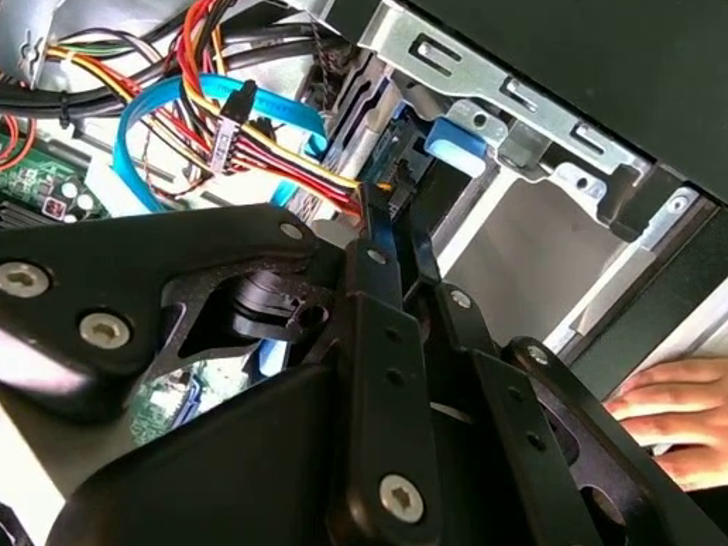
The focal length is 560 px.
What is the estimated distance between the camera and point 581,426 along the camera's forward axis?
11.0cm

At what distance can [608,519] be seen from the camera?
10.1 cm

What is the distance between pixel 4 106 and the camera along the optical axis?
0.717 feet

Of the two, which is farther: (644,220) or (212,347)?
(644,220)

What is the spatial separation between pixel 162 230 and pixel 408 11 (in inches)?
2.91

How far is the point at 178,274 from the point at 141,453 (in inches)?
1.18

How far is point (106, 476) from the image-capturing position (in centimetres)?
6.0

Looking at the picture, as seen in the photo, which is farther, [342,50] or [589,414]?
[342,50]

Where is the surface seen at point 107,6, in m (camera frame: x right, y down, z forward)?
(-0.125, -0.130, 0.263)

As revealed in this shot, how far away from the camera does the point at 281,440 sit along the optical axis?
2.91 inches

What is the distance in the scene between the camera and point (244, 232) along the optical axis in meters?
0.10

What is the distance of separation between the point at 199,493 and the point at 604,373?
14.5 centimetres

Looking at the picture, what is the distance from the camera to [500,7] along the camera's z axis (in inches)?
4.75

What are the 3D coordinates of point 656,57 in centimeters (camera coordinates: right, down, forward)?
(6.7, -4.9, 12.8)

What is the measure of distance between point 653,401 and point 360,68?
30.8cm

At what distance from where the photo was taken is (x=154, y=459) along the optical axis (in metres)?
0.06

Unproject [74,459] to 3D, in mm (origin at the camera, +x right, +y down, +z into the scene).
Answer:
(-34, 22, 64)

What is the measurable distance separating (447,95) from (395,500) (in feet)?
0.36

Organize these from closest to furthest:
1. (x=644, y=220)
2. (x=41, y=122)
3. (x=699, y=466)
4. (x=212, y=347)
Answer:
(x=212, y=347) → (x=644, y=220) → (x=41, y=122) → (x=699, y=466)

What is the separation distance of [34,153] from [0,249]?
251 millimetres

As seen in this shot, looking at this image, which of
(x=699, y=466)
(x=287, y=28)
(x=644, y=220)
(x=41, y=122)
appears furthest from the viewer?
(x=699, y=466)

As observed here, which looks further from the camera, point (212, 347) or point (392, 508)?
point (212, 347)

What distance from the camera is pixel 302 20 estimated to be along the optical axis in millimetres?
216
